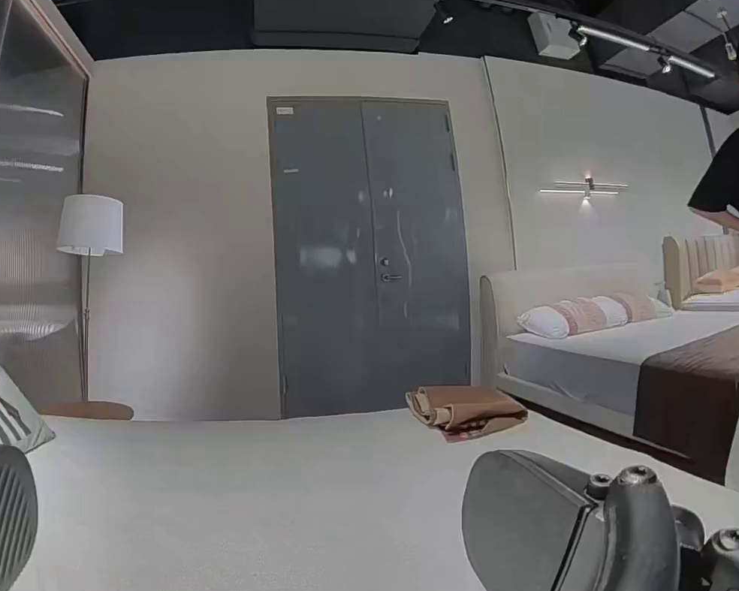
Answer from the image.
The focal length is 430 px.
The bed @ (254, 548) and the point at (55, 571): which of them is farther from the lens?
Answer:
The bed @ (254, 548)
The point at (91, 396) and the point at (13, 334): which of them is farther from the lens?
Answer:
The point at (91, 396)
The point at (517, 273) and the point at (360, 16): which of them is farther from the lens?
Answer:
The point at (517, 273)
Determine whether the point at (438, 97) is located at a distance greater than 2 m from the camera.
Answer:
Yep
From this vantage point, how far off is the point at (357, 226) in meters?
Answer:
3.03 m
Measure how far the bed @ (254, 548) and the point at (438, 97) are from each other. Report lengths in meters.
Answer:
3.36 m
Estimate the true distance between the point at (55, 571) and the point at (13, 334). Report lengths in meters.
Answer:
1.70 m
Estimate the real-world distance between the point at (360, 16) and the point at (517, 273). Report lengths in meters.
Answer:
2.21 m
